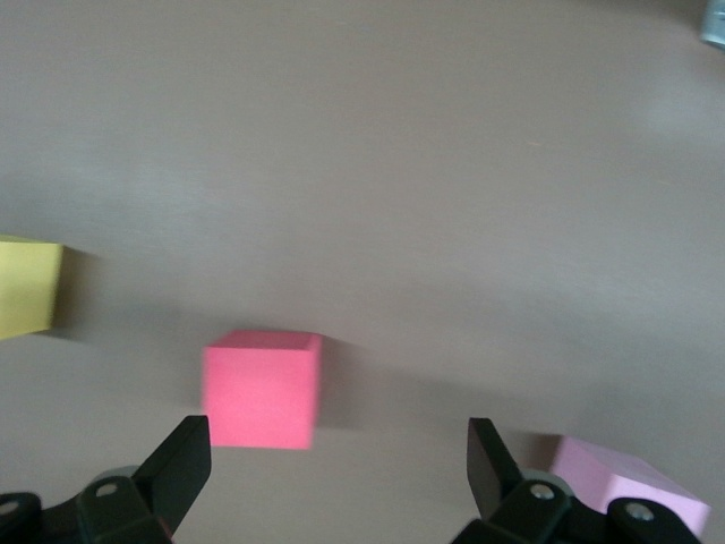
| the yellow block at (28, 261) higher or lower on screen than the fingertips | higher |
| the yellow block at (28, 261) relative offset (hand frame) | left: 0.208 m; up: 0.062 m; forward: 0.122 m |
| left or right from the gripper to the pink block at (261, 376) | left |
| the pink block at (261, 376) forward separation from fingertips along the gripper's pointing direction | 0.093 m |
